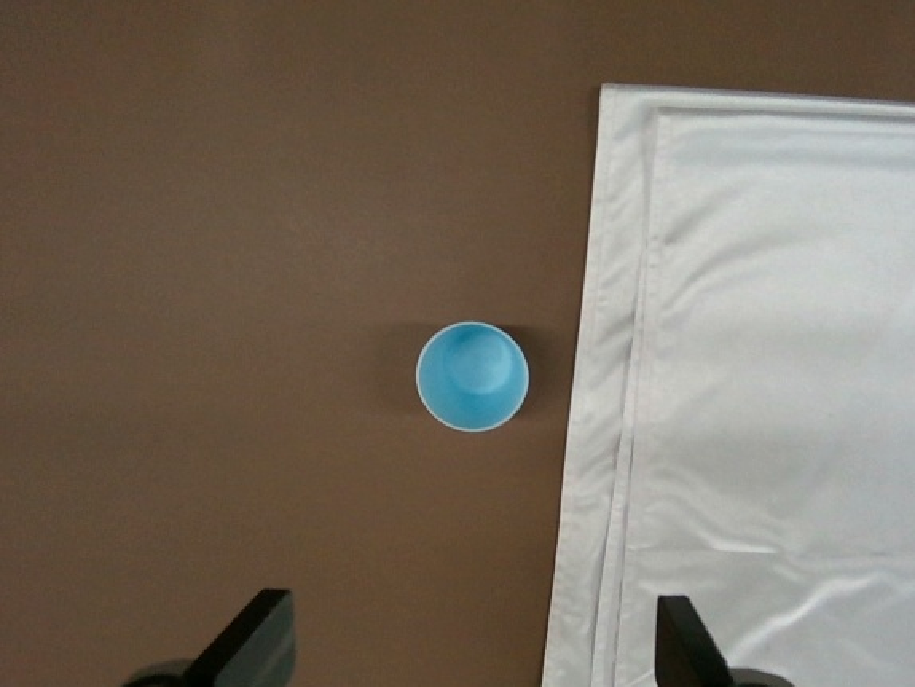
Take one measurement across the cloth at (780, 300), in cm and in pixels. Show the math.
Real size: about 48.3 cm
Edges: (780, 96), (780, 673)
Size in the image = 673 - 96 = 577 px
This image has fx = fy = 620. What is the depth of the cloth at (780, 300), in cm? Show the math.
Distance = focal length * real size / size in the image = 620 * 48.3 / 577 = 51.9 cm
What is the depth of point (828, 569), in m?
0.529
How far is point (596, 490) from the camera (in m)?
0.519
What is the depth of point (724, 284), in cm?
49.1
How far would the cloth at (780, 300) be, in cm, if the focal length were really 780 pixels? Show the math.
Distance = focal length * real size / size in the image = 780 * 48.3 / 577 = 65.3 cm
